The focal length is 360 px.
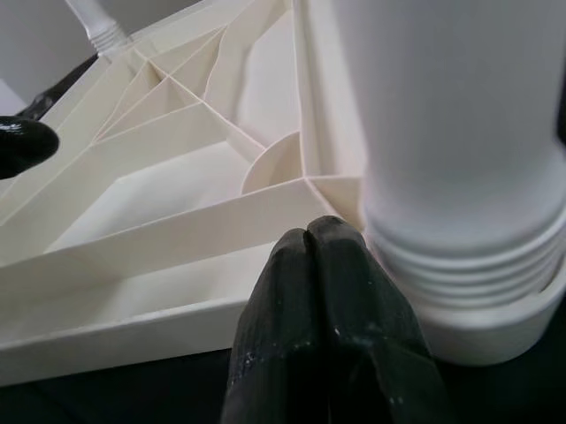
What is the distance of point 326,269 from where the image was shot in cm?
6.8

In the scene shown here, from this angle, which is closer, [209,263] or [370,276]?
[370,276]

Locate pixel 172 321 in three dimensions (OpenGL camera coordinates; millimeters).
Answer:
(-36, -37, -115)

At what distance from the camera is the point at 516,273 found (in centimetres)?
7.6

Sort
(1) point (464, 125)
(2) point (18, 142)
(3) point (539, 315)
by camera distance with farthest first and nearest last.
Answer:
1. (2) point (18, 142)
2. (3) point (539, 315)
3. (1) point (464, 125)

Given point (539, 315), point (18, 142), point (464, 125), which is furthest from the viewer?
point (18, 142)

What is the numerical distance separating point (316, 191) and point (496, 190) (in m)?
0.062

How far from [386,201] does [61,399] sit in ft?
0.524

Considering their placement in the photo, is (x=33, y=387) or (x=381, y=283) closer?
(x=381, y=283)

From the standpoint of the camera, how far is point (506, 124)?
5.8 cm

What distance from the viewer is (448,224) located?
73mm

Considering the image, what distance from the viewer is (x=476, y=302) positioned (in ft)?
0.278

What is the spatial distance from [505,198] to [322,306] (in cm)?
4.2

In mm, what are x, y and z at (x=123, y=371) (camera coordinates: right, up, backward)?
(-66, -67, -146)

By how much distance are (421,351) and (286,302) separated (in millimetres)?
24

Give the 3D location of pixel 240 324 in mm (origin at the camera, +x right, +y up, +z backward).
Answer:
(-8, -22, -67)

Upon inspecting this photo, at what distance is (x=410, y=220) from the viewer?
76 mm

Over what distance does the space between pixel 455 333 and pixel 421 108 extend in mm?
60

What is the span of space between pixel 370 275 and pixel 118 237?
0.441 ft

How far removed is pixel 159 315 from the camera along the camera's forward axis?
114 millimetres

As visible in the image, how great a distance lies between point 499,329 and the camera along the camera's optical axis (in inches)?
3.37

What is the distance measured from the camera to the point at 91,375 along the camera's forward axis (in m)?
0.152

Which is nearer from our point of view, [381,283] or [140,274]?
[381,283]
